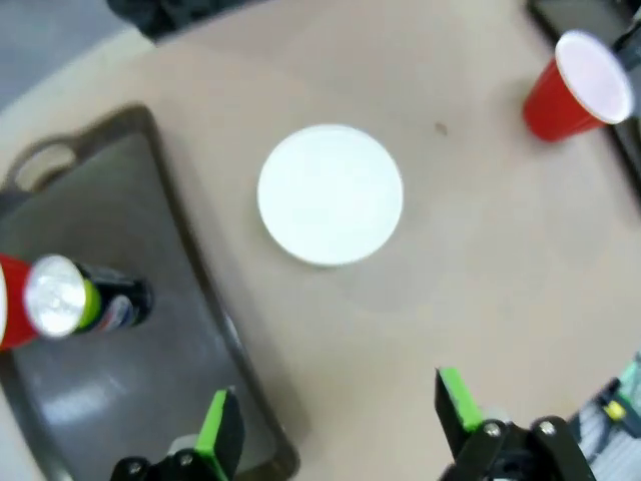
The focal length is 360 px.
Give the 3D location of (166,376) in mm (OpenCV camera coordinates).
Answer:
(-129, 113, 290)

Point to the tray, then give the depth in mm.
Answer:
[121,200], 301 mm

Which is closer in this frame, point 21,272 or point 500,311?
point 21,272

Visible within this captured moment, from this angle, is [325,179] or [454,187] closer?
[325,179]

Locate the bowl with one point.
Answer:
(331,193)

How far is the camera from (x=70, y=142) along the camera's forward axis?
29.8 centimetres

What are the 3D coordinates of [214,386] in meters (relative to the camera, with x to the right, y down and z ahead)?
(-0.087, 0.122, 0.298)

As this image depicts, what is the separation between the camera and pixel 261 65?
348mm

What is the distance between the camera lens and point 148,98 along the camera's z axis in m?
0.33

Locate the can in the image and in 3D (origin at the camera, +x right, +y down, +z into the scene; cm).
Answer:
[85,304], at (-14.4, 3.5, 19.8)

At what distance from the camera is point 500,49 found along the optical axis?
39.0cm

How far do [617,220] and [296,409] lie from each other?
48.4 centimetres

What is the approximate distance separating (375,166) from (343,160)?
25 millimetres

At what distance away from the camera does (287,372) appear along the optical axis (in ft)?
1.03

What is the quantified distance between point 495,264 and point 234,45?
366mm

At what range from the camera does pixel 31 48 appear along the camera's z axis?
3.463 ft

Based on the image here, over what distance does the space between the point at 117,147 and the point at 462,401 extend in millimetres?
344

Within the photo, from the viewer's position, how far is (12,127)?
0.30 m

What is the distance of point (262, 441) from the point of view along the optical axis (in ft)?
0.95
